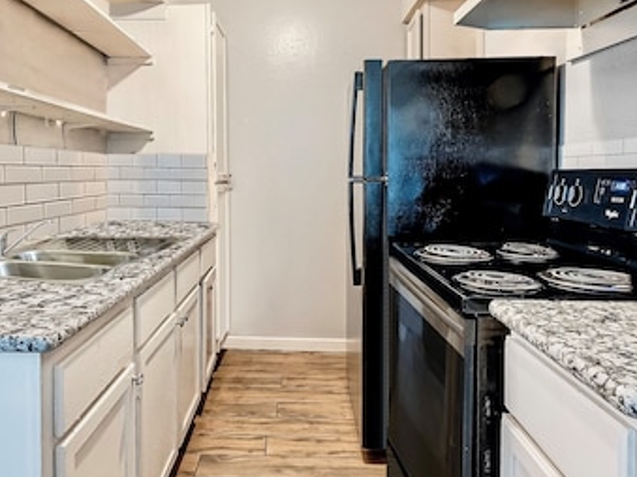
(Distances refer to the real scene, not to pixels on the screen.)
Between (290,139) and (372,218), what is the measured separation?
1.55 m

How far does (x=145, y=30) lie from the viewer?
2878 mm

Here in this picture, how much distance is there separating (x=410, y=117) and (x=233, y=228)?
1876mm

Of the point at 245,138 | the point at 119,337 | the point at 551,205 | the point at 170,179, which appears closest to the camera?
the point at 119,337

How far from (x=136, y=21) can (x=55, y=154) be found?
41.7 inches

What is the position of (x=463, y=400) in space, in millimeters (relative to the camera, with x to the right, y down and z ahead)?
(294, 332, 1225)

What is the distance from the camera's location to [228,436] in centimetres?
253

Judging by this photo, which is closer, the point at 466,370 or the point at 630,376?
the point at 630,376

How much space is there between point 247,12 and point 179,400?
2552 mm

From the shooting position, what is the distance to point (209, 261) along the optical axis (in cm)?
282

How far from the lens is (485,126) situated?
6.82 feet

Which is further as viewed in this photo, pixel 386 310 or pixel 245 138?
pixel 245 138

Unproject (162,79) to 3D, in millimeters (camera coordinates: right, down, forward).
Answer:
(-864, -878, 2893)

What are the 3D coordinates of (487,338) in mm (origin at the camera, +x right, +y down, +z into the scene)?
(331, 195, 1167)

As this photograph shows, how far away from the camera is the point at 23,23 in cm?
195

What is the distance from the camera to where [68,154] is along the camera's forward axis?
2.40m

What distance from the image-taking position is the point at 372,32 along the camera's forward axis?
3561mm

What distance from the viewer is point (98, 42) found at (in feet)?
8.38

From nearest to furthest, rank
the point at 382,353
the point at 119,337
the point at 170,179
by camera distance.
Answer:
the point at 119,337 < the point at 382,353 < the point at 170,179

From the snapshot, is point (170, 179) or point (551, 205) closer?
point (551, 205)

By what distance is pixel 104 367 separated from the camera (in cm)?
125

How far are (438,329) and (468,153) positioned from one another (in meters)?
0.92

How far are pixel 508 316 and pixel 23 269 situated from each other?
1488 millimetres
